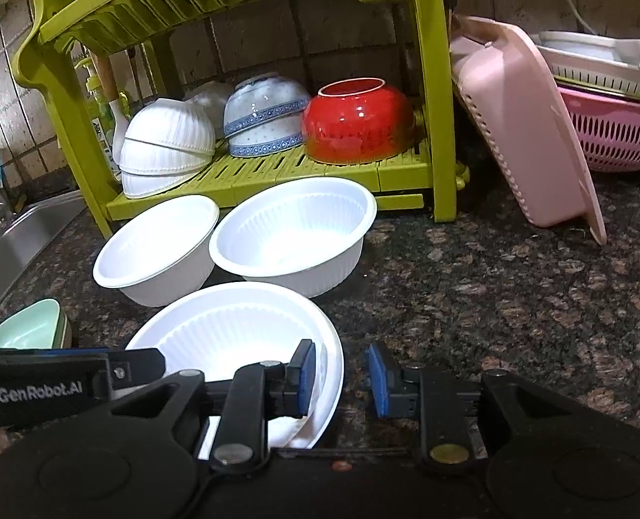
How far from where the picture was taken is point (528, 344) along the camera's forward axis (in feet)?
0.691

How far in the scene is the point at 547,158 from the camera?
9.67 inches

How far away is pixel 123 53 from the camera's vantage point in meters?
0.569

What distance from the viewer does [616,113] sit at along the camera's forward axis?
10.04 inches

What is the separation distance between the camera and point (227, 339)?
20.4cm

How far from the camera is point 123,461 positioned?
0.049m

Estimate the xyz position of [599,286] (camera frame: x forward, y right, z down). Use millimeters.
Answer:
(228, 218, 22)

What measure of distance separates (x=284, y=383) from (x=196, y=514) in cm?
5.6

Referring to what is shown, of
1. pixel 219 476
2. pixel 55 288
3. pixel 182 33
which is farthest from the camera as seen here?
pixel 182 33

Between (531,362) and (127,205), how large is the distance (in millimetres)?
443

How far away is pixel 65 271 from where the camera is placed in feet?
1.410

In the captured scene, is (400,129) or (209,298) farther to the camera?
(400,129)

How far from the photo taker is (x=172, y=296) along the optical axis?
0.963 feet

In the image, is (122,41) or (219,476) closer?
(219,476)

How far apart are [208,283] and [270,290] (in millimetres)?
166

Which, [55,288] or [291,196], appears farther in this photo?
[55,288]

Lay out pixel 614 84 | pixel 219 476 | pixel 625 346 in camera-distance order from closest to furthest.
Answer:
1. pixel 219 476
2. pixel 625 346
3. pixel 614 84

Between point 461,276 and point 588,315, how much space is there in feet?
0.348

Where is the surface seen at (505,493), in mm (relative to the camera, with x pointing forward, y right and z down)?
(42, 27, 35)

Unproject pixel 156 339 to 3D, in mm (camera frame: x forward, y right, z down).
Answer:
(187, -91, 44)

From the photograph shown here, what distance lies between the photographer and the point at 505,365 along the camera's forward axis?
205mm

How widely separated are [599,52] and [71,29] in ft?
1.915

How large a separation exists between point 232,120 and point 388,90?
19.2 cm
